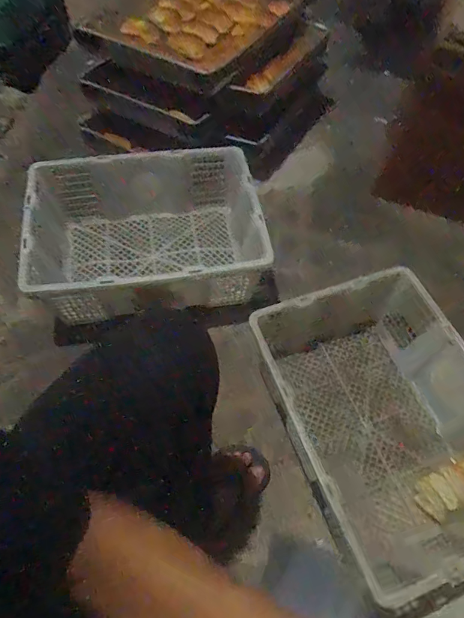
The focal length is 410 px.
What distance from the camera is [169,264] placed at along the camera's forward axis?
93.1 cm

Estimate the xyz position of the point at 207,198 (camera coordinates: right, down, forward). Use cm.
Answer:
(-5.6, -25.8, 94.8)

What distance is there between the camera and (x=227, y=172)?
3.087 ft

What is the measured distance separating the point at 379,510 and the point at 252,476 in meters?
0.24

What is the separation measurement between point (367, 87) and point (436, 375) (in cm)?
57.4

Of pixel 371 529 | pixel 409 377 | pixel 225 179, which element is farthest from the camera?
pixel 225 179

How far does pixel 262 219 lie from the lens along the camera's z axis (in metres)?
0.83

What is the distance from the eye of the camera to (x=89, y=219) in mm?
926

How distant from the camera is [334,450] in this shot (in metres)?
0.77

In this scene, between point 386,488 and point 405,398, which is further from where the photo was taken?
point 405,398

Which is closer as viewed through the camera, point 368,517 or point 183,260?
point 368,517

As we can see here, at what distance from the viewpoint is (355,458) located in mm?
768

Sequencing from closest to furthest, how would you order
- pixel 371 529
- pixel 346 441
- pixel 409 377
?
pixel 371 529, pixel 346 441, pixel 409 377

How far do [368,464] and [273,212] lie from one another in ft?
2.08

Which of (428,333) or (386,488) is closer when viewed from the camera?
(386,488)

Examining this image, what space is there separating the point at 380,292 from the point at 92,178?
646 mm

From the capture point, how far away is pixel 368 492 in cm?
73.7

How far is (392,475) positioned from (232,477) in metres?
0.30

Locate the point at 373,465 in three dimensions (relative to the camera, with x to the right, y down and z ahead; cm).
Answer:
(26.6, 29.5, 76.2)

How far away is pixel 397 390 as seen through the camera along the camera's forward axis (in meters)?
0.83

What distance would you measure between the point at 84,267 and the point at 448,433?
2.748ft

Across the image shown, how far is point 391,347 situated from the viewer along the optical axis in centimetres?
87.2

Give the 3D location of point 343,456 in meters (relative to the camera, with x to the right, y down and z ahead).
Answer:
(0.211, 0.280, 0.768)
